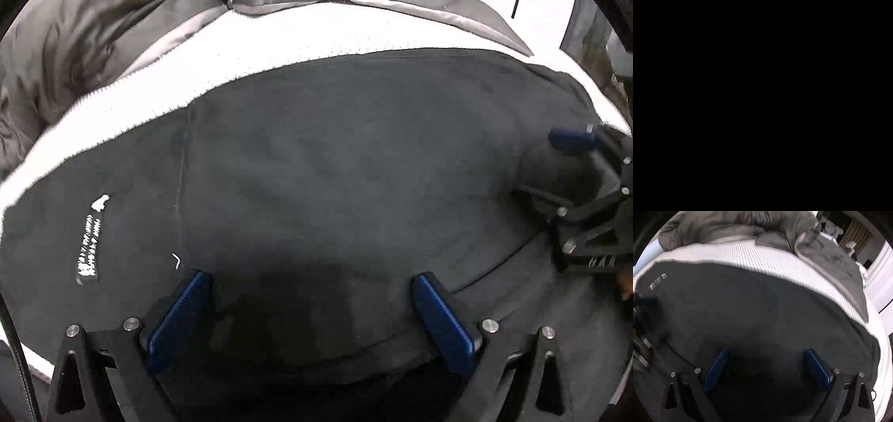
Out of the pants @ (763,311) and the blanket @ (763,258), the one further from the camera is the blanket.
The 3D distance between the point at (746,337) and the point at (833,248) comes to 23.9 in.
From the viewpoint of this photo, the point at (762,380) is 4.1 in away.
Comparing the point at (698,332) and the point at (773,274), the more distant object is the point at (773,274).
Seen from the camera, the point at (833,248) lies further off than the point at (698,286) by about 7.0 in.
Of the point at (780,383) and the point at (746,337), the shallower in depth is the point at (780,383).
